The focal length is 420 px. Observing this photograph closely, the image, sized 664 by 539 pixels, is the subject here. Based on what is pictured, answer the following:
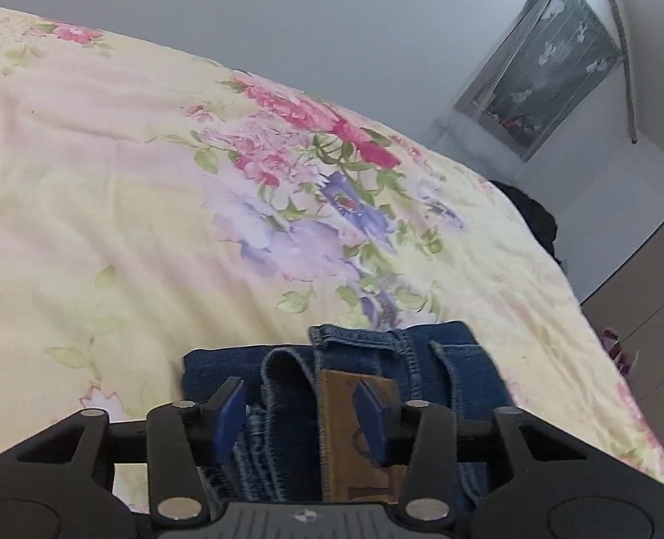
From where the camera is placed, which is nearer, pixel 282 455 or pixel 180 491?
pixel 180 491

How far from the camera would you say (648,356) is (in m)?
2.190

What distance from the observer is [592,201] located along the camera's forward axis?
9.081 feet

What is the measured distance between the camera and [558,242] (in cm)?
293.2

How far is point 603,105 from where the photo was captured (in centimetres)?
226.2

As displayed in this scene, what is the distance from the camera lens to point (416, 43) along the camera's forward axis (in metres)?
1.694

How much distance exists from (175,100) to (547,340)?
0.570m

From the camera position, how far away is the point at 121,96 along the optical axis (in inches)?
14.24

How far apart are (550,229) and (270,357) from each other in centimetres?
242.9

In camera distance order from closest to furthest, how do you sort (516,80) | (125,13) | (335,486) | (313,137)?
1. (335,486)
2. (313,137)
3. (125,13)
4. (516,80)

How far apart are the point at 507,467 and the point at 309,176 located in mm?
408

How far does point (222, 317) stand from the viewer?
0.266 metres

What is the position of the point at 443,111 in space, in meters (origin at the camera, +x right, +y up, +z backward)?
(0.589, 0.824, -2.046)

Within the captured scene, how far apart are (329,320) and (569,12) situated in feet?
7.834

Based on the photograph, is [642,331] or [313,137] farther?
[642,331]

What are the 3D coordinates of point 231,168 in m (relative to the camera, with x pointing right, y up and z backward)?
(-0.093, 0.095, -0.378)

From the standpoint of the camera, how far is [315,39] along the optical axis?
1.546 m
